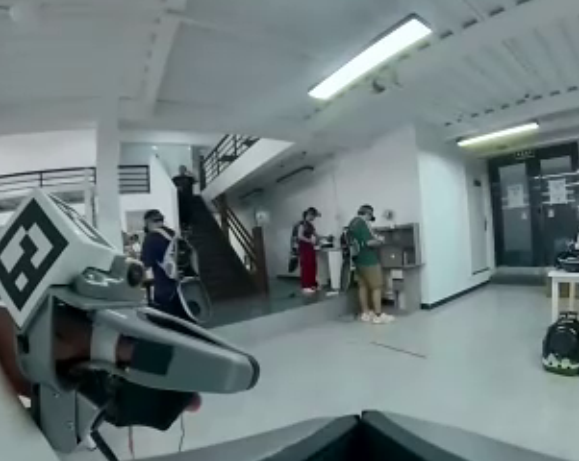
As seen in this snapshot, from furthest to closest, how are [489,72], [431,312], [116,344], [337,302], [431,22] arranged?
[337,302], [431,312], [489,72], [431,22], [116,344]

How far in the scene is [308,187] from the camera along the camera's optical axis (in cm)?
572.2

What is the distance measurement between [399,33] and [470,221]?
3.734 m

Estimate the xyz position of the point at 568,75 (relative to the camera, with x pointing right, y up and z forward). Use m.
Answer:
(2.895, 1.893, 2.134)

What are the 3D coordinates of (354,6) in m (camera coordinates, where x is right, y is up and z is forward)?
(0.380, 1.639, 1.852)

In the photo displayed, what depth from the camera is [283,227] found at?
21.170 feet

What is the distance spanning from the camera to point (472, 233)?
14.033ft

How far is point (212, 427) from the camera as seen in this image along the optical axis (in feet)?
5.486

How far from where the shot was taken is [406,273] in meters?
3.778

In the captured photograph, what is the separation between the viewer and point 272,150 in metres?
4.715

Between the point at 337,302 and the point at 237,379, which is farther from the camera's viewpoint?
the point at 337,302

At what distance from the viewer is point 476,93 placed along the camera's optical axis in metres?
2.902

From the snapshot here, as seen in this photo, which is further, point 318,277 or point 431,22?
point 318,277

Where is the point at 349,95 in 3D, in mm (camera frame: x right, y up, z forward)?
(617, 1553, 3167)

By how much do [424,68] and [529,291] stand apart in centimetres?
383.9

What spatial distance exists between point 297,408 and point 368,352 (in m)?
1.036

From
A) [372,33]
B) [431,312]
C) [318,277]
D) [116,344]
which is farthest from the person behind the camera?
[318,277]

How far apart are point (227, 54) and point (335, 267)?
3395 millimetres

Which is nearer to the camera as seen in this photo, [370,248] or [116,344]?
[116,344]

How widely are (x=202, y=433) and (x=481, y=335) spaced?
2652mm

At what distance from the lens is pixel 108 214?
2692 millimetres

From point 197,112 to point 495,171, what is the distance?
201.60 inches

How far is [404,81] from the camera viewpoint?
98.59 inches
